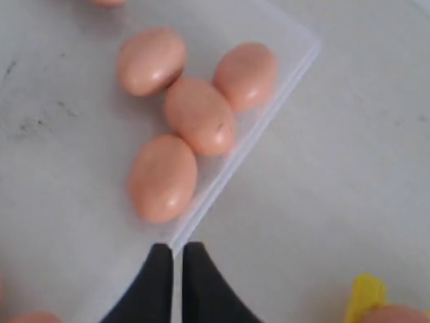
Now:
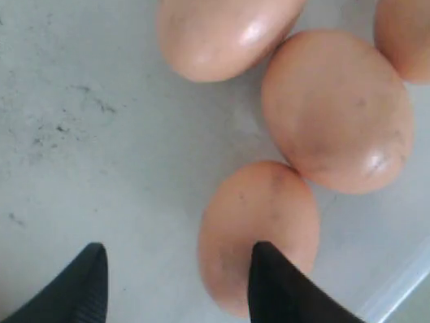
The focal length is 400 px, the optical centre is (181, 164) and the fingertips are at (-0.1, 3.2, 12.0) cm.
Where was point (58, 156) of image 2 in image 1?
[35, 138]
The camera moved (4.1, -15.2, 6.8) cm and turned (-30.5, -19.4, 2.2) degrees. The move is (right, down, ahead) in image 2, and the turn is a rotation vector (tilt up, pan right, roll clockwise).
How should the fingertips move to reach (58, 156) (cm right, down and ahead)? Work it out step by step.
Same point in image 1: (35, 138)
Lens distortion: small
Without the rotation = (35, 138) rotated by (30.5, 19.4, -2.2) degrees = (160, -95)
Disparity in y = -95 - 156 = -251 px
Pixels from centre = -95 - 164 = -259 px
Depth = (focal length · move down - pixels from centre · move ahead) / disparity = (400 · (-15.2) - (-259) · 6.8) / (-251) = (-6080 - (-1761.2)) / (-251) = -4318.8 / (-251) = 17.2 cm
Right of the camera = (x - centre x) · depth / focal length = (58 - 181) · 17.2 / 400 = -5.3 cm
Down from the camera = (y - centre y) · depth / focal length = (156 - 164) · 17.2 / 400 = -0.3 cm
From the fingertips = (right, down, depth) - fingertips = (-5.3, -0.3, 17.2) - (-0.1, 3.2, 12.0) = (-5.2, -3.5, 5.2) cm
Would the fingertips close on that exact spot? no
